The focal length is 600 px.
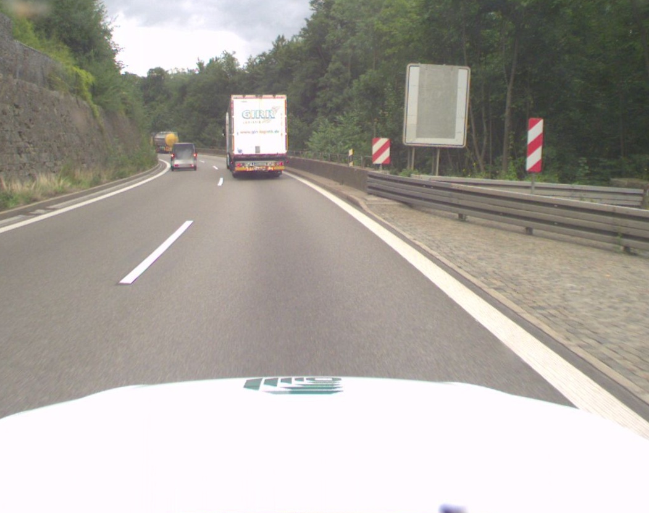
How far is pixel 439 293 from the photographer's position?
21.6ft

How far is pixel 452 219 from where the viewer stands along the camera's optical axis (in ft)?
44.6

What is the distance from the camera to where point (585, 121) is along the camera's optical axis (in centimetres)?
2770

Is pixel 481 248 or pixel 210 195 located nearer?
pixel 481 248

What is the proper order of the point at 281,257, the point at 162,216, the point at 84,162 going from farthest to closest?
the point at 84,162, the point at 162,216, the point at 281,257

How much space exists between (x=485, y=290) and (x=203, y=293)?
299 cm

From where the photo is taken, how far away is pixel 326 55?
64.5 metres

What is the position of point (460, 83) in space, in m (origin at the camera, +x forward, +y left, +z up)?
(18.54, -4.22, 5.39)

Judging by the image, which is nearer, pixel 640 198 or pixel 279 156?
pixel 640 198

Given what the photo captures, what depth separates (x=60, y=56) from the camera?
2781cm

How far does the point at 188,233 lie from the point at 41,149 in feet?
37.5

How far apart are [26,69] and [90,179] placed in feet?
15.8

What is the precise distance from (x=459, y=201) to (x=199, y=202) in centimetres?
751

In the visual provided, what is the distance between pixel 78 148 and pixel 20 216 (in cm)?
1072

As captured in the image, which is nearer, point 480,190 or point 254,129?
point 480,190

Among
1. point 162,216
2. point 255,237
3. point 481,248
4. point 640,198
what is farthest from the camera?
point 640,198

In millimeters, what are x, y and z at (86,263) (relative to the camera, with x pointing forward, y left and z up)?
(8212, 3327, -88)

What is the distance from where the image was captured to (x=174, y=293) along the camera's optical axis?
259 inches

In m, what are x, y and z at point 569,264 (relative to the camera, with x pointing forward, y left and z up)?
(8.75, -3.36, -0.05)

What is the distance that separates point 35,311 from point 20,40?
71.5ft

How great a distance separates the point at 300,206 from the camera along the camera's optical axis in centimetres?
1550

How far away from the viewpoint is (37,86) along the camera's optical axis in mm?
22214

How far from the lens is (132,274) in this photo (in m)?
7.52
